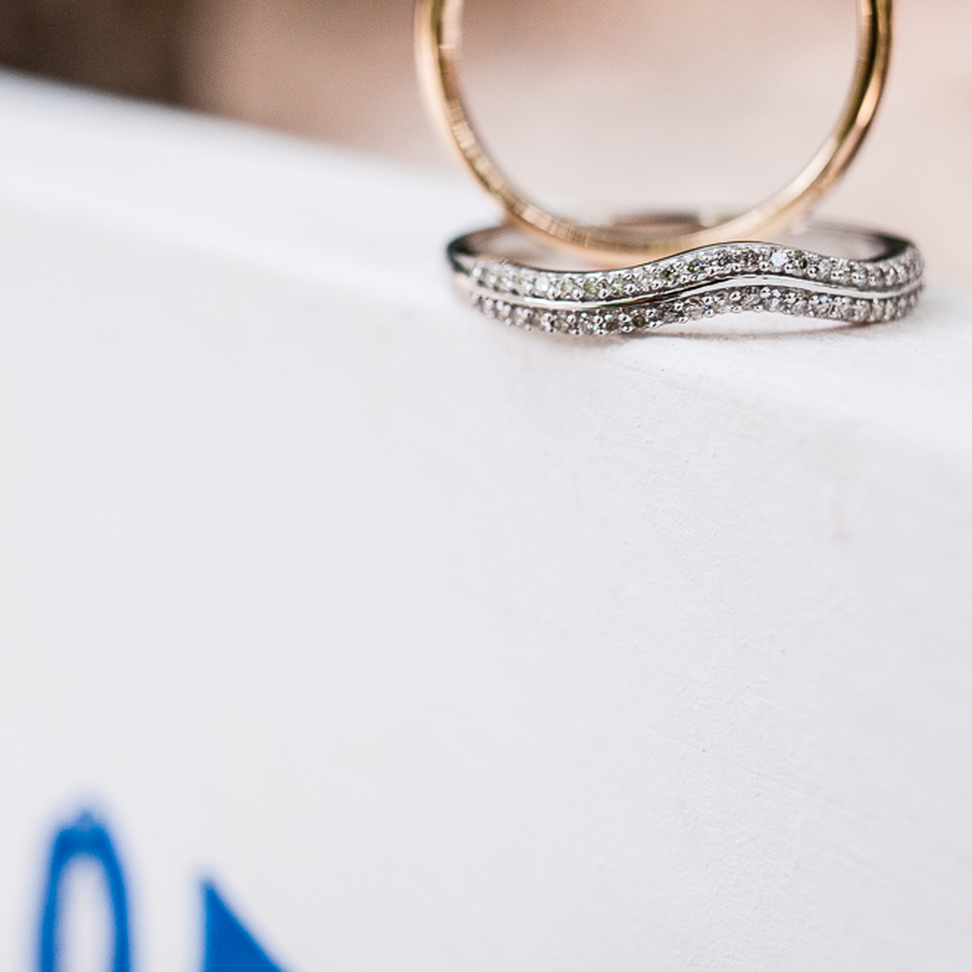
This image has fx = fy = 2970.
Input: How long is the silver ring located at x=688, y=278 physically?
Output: 20 millimetres.
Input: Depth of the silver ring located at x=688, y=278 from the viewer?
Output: 128 millimetres.
